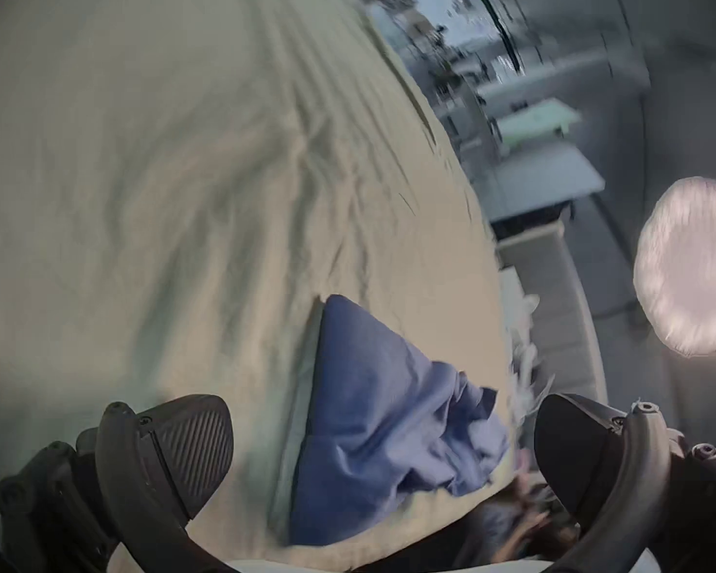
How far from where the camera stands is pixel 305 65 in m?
0.20

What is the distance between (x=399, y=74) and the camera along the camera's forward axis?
0.54 meters

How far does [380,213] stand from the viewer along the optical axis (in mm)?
273

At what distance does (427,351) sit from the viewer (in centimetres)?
30.2

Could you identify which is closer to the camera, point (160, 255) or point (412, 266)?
point (160, 255)

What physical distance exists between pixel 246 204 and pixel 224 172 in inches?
0.83

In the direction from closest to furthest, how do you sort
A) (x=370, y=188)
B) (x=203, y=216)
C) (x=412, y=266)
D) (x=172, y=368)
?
(x=172, y=368)
(x=203, y=216)
(x=370, y=188)
(x=412, y=266)

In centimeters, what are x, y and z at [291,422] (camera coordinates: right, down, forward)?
(-3.4, 6.8, 12.7)

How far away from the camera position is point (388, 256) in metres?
0.27

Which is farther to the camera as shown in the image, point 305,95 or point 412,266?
point 412,266

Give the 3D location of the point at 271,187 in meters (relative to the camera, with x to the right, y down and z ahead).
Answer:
(-0.052, -0.058, 0.152)

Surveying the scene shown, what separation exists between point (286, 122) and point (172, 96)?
88 mm

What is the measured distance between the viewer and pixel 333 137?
22.3 cm

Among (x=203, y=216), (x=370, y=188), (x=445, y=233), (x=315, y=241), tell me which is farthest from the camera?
(x=445, y=233)

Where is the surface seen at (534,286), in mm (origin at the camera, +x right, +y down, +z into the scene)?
(833, 11, 1128)

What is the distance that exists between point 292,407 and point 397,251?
0.20m

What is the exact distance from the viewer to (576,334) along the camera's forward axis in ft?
2.94

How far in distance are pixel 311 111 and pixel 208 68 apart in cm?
9.9

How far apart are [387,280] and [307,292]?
11.1 centimetres

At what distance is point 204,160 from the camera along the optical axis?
11.6 centimetres

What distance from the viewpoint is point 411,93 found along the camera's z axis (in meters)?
0.58

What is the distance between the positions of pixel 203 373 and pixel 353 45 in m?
0.47

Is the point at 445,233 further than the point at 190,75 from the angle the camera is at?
Yes
